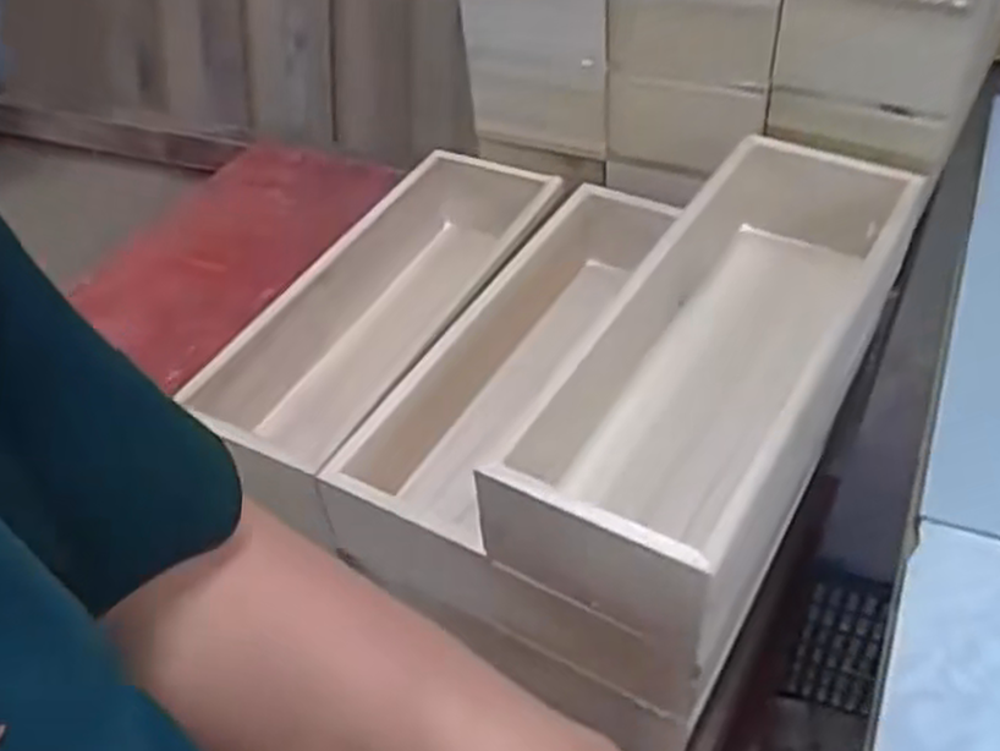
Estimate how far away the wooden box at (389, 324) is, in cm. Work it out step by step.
Edges: (469, 156), (247, 494)
Actual size ≈ 25.4 cm
Size in the image = sqrt((469 - 247)^2 + (494 - 156)^2) = 404 px
Focal length ≈ 920 px
Depth = focal length * actual size / size in the image = 920 * 25.4 / 404 = 57.8 cm
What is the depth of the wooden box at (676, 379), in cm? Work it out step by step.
Edges: (821, 153), (577, 604)
Actual size ≈ 25.0 cm
Size in the image = sqrt((821 - 577)^2 + (604 - 153)^2) = 513 px
Depth = focal length * actual size / size in the image = 920 * 25.0 / 513 = 44.8 cm
